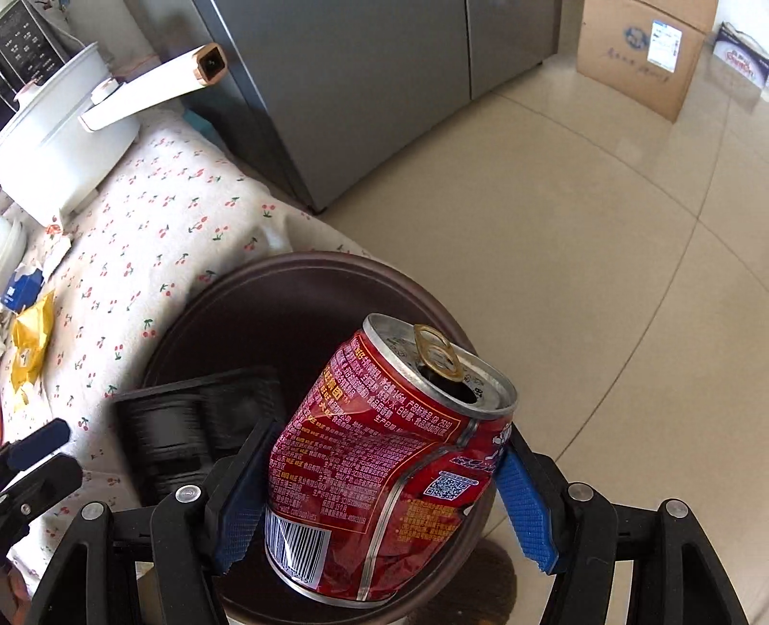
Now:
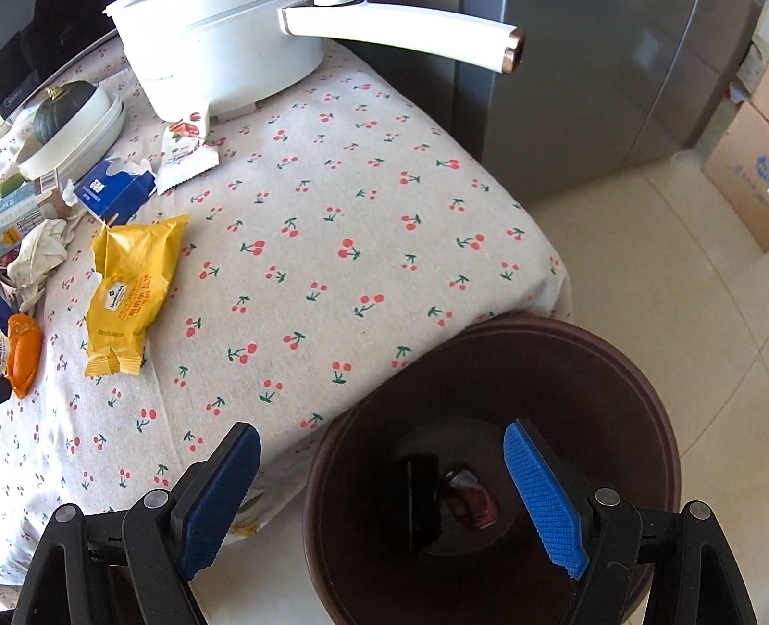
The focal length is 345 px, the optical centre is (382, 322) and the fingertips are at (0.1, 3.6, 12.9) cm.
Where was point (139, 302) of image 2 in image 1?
[35, 355]
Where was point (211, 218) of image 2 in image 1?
[70, 284]
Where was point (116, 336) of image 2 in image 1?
[24, 380]
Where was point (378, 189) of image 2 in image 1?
[150, 218]
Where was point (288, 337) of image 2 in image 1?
[98, 342]
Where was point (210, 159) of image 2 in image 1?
[66, 244]
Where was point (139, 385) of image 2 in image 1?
[39, 406]
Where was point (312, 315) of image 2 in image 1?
[109, 322]
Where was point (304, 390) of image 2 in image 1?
[104, 372]
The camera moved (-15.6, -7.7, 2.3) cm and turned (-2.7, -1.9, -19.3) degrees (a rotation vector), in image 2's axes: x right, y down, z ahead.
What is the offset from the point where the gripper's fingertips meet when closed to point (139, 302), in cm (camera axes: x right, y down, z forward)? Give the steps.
Same point in image 1: (35, 355)
Lens distortion: too large to triangulate
Depth ≈ 18.7 cm
Right of the camera ≈ -16.1 cm
Down from the camera ≈ -1.3 cm
From the fingertips = (right, down, depth) - fingertips = (-16.1, -1.3, 18.7) - (0.1, 3.6, 12.9) = (-16.2, -4.9, 5.8) cm
If I closed now, would that point be between the fingertips? no
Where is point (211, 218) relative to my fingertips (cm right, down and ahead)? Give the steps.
Same point in image 1: (70, 284)
Lens distortion: too large to triangulate
Depth ≈ 23.0 cm
Right of the camera ≈ -13.0 cm
Down from the camera ≈ -8.0 cm
From the fingertips = (right, down, depth) - fingertips = (-13.0, -8.0, 23.0) - (0.1, 3.6, 12.9) = (-13.1, -11.6, 10.1) cm
If I closed now, would that point be between the fingertips? no
